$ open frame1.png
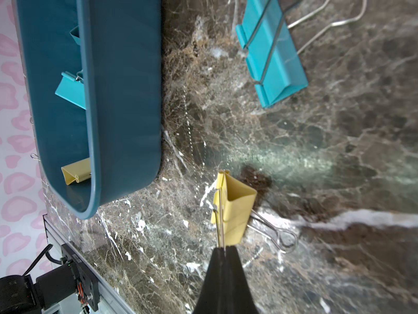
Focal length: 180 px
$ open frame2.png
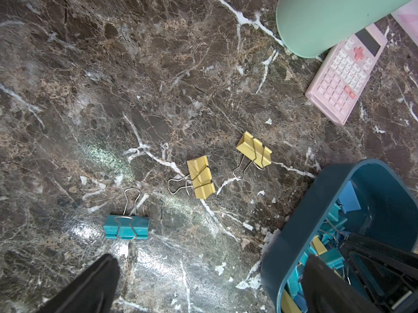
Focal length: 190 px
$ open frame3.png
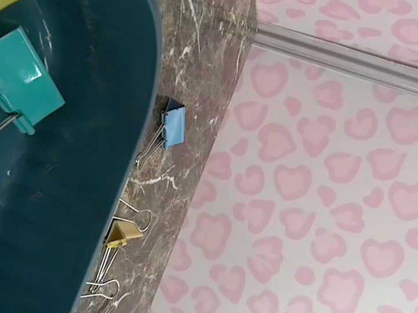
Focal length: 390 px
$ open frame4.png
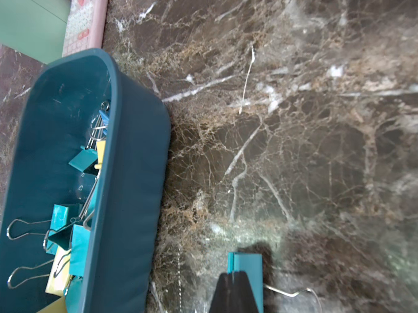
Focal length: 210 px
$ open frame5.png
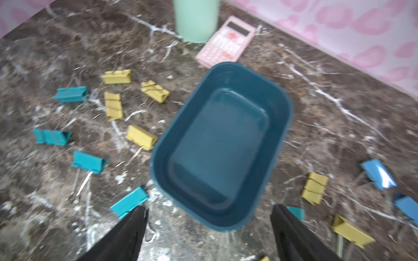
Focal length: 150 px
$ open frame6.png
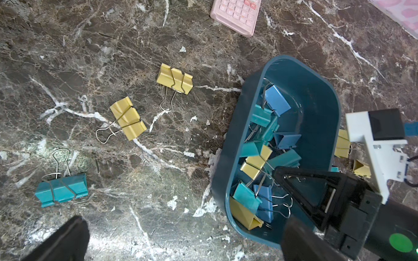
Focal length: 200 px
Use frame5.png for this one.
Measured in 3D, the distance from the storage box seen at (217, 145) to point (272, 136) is 10.3 cm.
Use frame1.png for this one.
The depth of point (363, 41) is 7.8 cm.
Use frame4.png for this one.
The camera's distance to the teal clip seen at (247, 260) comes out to 12.9 cm.
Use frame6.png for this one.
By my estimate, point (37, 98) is 22.1 cm from the camera.
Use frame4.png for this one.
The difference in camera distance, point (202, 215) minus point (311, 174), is 4.3 cm.
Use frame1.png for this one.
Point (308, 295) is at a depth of 10.9 cm.
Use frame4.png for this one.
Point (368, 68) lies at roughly 11.9 cm from the camera.
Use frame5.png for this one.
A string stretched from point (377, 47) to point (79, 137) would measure 71.1 cm.
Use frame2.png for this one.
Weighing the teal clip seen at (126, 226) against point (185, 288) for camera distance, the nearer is the teal clip seen at (126, 226).
